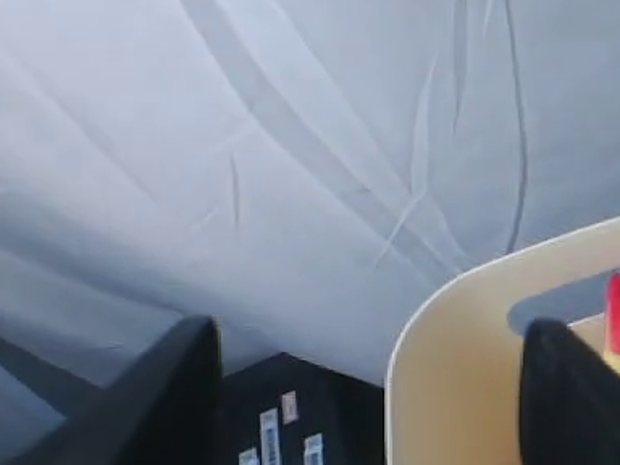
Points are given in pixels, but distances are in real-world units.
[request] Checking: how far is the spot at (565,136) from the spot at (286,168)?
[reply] ~7.0 inches
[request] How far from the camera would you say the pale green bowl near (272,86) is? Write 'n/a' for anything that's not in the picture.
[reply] n/a
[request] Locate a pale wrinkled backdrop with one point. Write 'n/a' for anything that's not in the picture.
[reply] (335,52)
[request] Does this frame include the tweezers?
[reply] no
